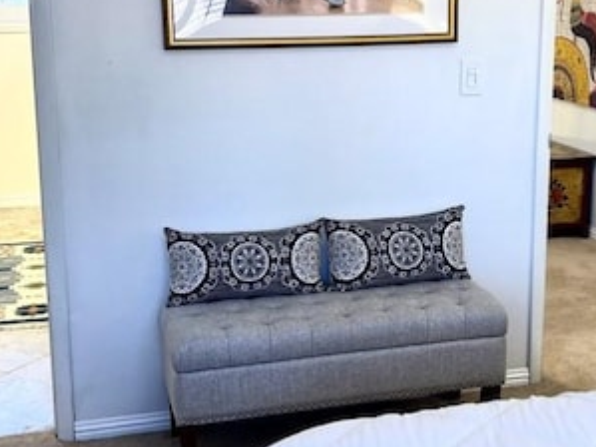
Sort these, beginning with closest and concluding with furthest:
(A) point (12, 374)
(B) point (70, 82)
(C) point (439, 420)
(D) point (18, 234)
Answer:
(C) point (439, 420), (B) point (70, 82), (A) point (12, 374), (D) point (18, 234)

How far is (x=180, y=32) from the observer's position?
114 inches

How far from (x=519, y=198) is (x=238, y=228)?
1028mm

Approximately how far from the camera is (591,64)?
5286 mm

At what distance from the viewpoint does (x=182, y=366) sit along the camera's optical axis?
2718 mm

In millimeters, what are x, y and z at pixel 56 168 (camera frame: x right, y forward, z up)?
(-755, 2916, 175)

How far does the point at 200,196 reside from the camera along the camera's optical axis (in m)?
3.05

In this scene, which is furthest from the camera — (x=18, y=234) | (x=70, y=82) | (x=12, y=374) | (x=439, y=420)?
(x=18, y=234)

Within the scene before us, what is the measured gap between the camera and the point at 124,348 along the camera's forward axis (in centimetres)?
311

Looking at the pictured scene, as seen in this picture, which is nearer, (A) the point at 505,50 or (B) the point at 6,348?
(A) the point at 505,50

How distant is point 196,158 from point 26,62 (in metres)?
3.55

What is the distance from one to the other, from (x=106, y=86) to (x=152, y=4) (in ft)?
0.96

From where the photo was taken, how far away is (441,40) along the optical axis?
308 centimetres

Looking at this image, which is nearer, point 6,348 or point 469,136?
point 469,136

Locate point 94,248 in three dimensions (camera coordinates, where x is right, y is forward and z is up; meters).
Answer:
(-0.65, 3.01, -0.08)

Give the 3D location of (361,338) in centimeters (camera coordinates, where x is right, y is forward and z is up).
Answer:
(19, 279, -34)

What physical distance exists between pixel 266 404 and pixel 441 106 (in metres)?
1.17

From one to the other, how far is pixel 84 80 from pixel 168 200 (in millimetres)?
467

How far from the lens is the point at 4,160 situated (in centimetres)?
624

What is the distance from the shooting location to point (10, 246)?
544 cm

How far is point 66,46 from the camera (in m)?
2.83

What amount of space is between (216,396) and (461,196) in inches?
44.5

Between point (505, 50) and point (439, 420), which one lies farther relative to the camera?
point (505, 50)
